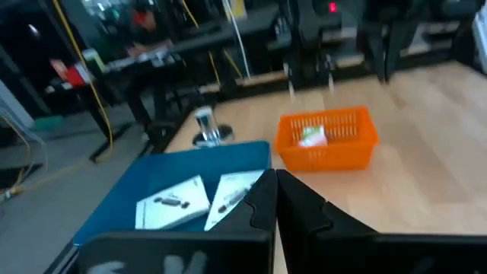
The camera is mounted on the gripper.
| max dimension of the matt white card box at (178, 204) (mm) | 118 |
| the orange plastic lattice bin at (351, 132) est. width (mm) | 152 |
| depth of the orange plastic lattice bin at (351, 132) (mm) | 454 |
